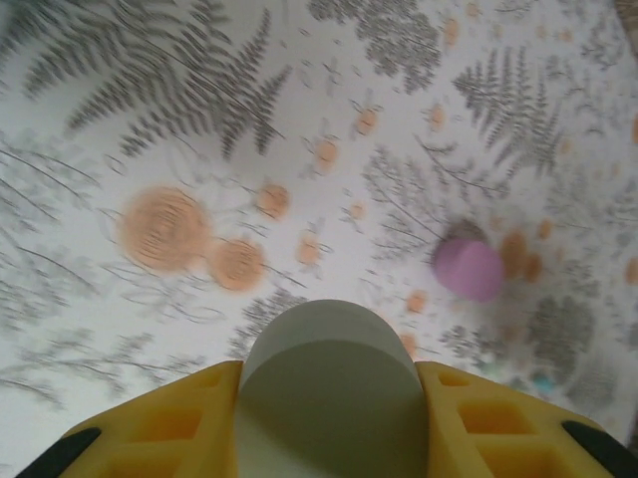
depth of the surface at (119, 75) -> 16.5cm.
depth of the surface at (610, 244) -> 45.4cm.
depth of the surface at (196, 93) -> 18.3cm.
depth of the surface at (221, 247) -> 20.1cm.
